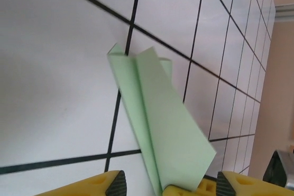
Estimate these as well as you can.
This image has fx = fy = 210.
If the hand keeps moving straight where it points, how far until the fingertips are level with the paper plane at <163, 129>? (Unit: inches) A rough figure will do.
3 inches
